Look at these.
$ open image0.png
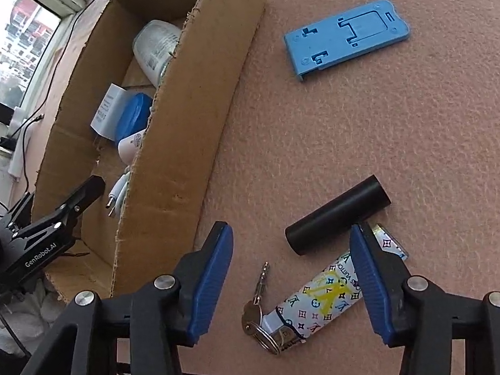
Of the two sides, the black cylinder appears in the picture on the right.
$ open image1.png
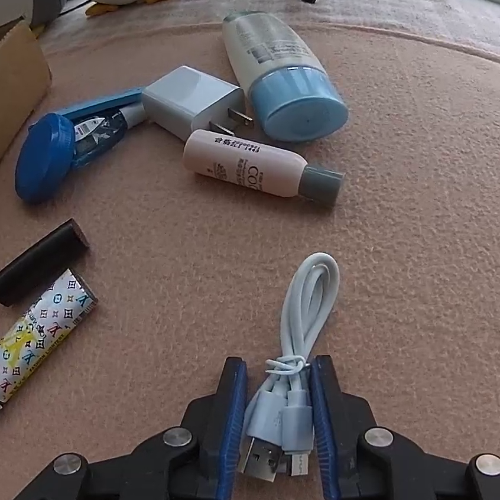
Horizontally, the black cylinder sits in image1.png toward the left.
